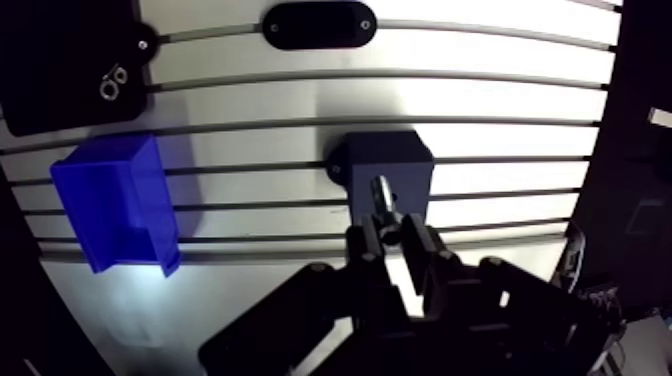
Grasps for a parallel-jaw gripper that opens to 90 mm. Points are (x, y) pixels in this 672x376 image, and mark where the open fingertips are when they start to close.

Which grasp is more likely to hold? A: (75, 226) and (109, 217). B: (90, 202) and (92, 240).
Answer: A

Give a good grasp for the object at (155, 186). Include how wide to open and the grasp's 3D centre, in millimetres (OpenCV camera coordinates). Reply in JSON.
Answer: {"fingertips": [[120, 127], [123, 169]], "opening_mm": 48, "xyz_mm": [-198, -42, 343]}

